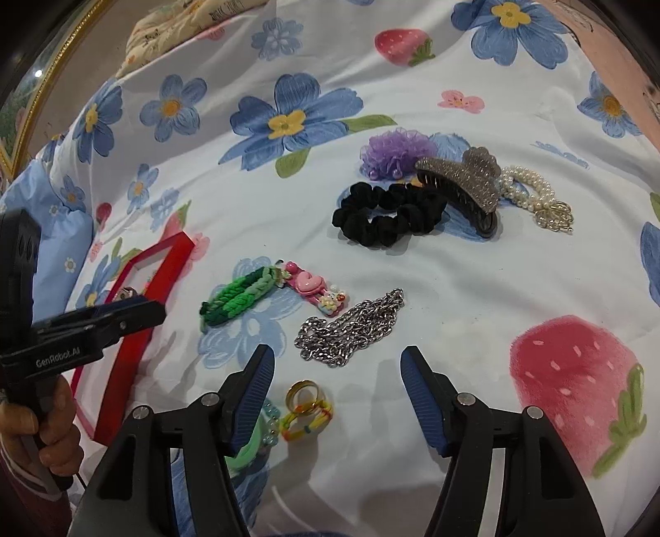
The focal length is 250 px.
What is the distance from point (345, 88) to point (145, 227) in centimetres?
51.0

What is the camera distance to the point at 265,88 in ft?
1.260

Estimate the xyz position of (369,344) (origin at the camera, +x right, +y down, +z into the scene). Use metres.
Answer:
(0.021, 0.036, 0.148)

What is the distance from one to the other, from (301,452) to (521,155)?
1.100 feet

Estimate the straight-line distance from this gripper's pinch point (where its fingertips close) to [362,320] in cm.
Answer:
3.6

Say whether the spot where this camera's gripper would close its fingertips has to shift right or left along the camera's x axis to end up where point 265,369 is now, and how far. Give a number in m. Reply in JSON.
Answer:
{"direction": "left", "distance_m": 0.032}

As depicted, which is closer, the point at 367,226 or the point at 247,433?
the point at 247,433

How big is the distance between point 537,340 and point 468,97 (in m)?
0.402

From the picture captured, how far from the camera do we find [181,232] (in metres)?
0.289

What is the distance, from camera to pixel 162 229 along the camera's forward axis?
405 millimetres

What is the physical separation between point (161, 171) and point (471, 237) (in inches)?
25.14

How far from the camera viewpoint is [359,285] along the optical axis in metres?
0.174

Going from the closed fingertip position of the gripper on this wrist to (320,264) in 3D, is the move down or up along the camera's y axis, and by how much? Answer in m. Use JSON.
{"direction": "up", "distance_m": 0.051}

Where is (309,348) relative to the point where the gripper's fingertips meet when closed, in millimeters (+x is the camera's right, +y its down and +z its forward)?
(-17, 6, 31)

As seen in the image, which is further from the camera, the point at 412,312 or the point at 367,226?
the point at 367,226

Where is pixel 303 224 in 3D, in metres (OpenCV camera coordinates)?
(-0.029, -0.055, 0.231)

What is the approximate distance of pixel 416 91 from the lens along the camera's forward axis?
329 mm

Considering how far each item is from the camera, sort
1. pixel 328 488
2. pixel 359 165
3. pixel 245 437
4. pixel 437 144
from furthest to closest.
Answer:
pixel 359 165 → pixel 437 144 → pixel 328 488 → pixel 245 437

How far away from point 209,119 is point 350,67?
30.8 centimetres

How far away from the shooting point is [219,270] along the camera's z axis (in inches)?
9.55

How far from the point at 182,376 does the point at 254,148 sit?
384 mm

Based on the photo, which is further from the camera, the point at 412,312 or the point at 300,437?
the point at 412,312

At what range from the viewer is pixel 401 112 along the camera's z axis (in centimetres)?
31.5

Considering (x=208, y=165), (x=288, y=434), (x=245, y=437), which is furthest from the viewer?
(x=208, y=165)

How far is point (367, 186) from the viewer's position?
0.187m

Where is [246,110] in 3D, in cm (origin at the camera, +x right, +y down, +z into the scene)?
(-18.1, -35.4, 40.8)

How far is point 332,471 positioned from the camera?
10.2cm
